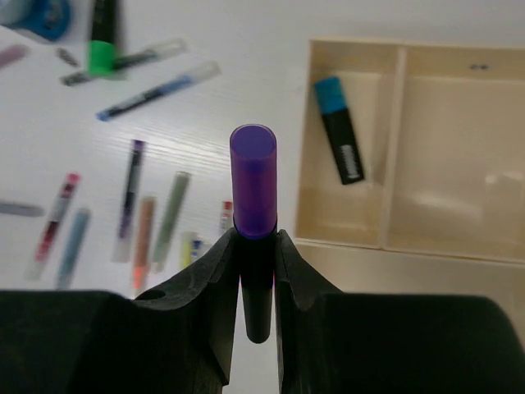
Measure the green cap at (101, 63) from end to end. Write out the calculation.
Physical size ≈ 3.5 cm
Edges: (100, 76), (103, 41)
Size in pixels = √((103 − 100)² + (76 − 41)²) = 35 px
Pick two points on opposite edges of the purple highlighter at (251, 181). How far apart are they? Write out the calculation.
Physical size ≈ 1.5 cm
Edges: (232, 182), (275, 181)
Size in pixels = √((275 − 232)² + (182 − 181)²) = 43 px
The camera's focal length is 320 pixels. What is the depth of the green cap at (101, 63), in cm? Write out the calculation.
Distance = focal length × physical size ÷ size in pixels = 320 × 3.5 ÷ 35 = 32.0 cm
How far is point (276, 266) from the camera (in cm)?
9.8
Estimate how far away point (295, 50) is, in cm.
32.9
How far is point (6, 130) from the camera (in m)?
0.372
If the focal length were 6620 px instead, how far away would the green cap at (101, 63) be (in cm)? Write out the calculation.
Distance = focal length × physical size ÷ size in pixels = 6620 × 3.5 ÷ 35 = 662.0 cm
